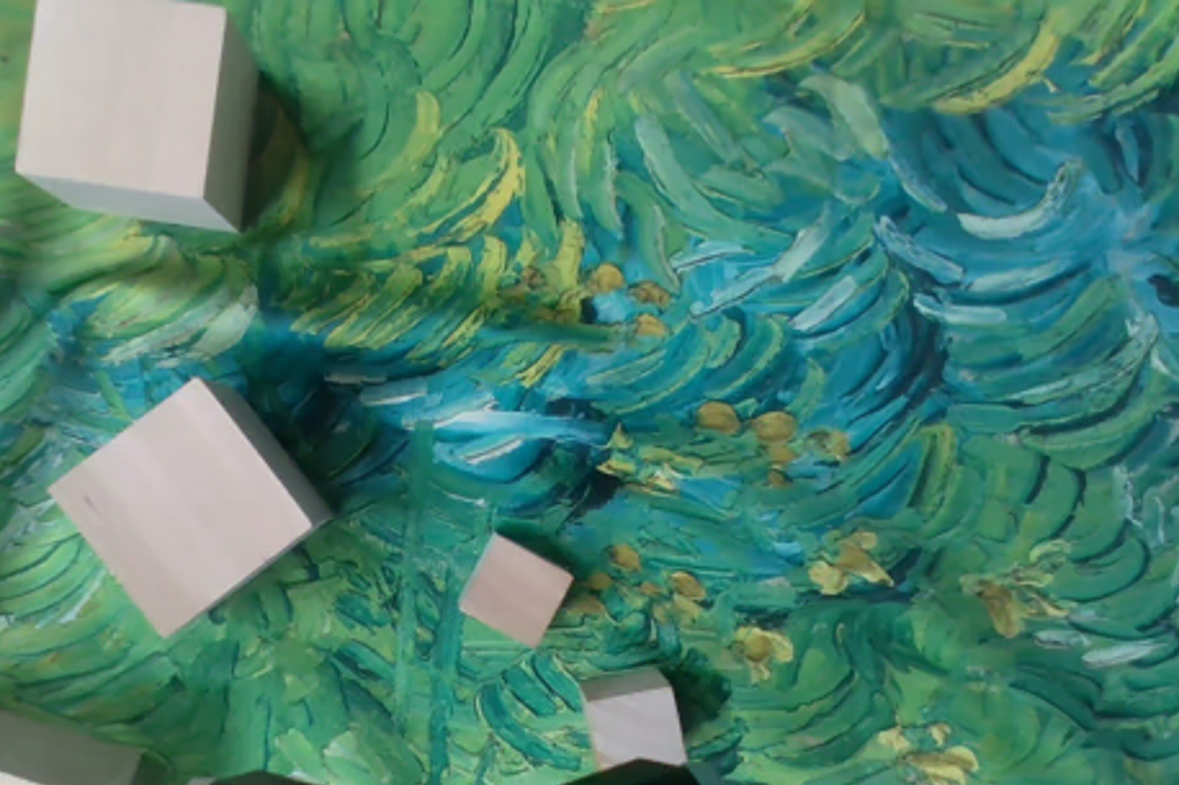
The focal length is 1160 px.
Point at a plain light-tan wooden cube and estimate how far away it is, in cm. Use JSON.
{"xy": [191, 503], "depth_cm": 36.5}
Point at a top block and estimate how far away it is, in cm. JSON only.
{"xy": [140, 99], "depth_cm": 36.6}
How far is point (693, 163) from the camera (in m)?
0.425
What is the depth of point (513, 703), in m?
0.424
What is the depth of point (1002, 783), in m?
0.427
